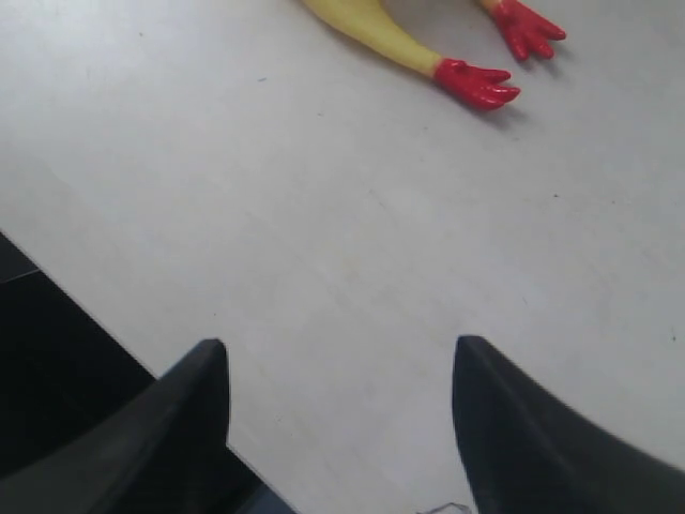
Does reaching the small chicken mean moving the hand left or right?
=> right
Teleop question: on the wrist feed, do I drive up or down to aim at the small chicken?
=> up
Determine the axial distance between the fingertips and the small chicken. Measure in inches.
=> 8.7
